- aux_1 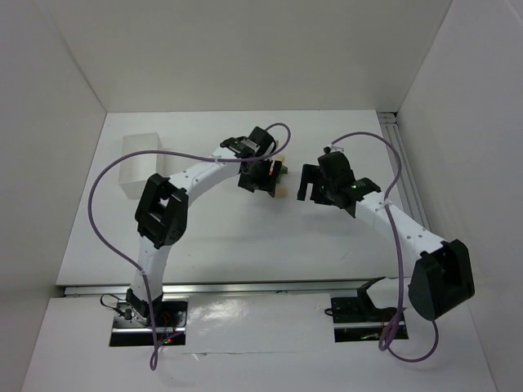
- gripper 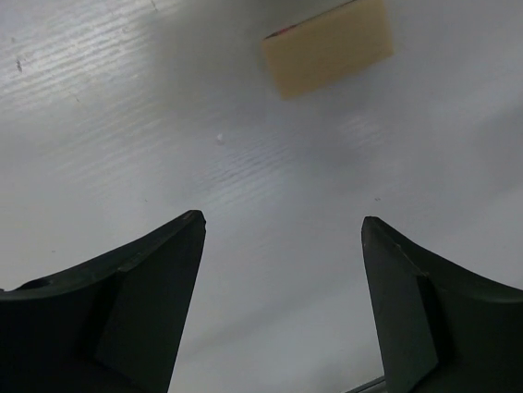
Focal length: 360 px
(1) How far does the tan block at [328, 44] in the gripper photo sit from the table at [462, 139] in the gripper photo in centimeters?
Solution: ~11.7 centimeters
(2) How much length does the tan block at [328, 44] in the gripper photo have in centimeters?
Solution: ~6.1 centimeters
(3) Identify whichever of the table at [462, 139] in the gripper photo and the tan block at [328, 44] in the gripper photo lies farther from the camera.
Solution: the table
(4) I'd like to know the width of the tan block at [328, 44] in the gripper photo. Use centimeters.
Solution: ~3.2 centimeters
